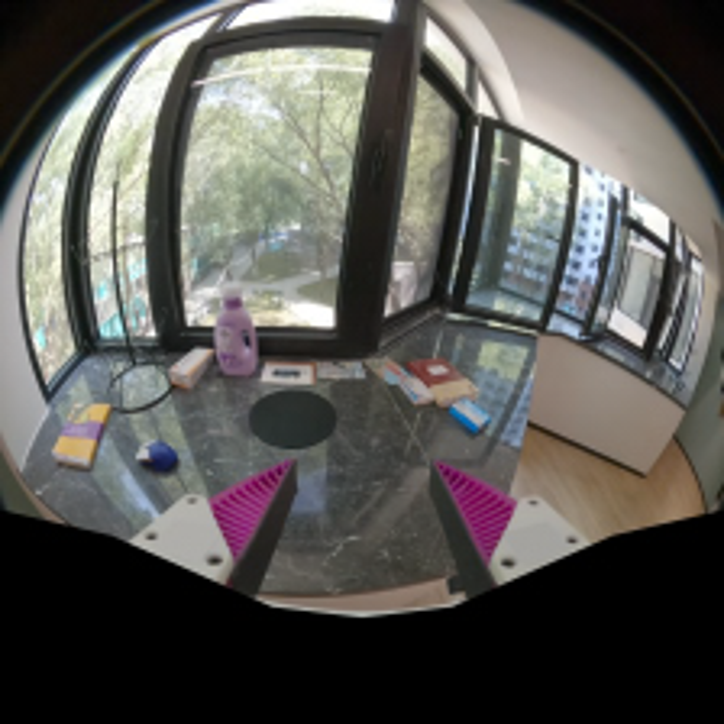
Query: Less than 30 centimeters between the lens and the pink bottle at (234, 331)?
Result: No
Query: Estimate the distance from the camera to the grey marble table at (363, 470). Report lengths in cm. Roughly is fine.
Result: I'd estimate 57 centimeters.
Query: Say the depth of the dark round mouse mat at (292, 418). Report lengths in cm. Roughly is fine.
Result: Maybe 67 centimeters.
Query: Let me check the distance from the pink bottle at (234, 331) to the dark round mouse mat at (292, 418). Report lengths in cm. Roughly is fine.
Result: 29 centimeters
Query: Which one is closer to the lens, the point at (447, 315) or the point at (395, 289), in this image?
Result: Looks like the point at (395, 289).
Query: what depth is the point at (596, 392) at
Report lengths in cm. Roughly is fine.
Result: Roughly 163 centimeters from the viewpoint.
